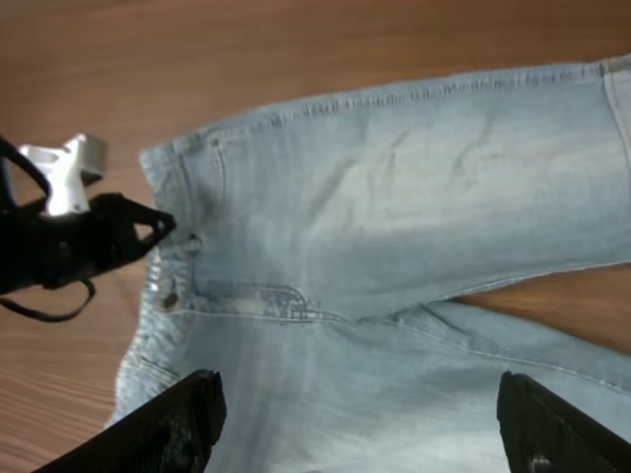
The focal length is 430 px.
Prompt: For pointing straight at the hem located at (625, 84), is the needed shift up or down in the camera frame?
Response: Up.

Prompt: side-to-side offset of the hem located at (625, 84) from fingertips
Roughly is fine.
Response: 10 inches right.

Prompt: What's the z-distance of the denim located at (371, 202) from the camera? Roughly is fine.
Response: 17 inches.

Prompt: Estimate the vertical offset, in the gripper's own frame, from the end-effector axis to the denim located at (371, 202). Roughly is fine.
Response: 3 inches down.

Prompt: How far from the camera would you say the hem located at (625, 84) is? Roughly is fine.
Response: 16 inches.

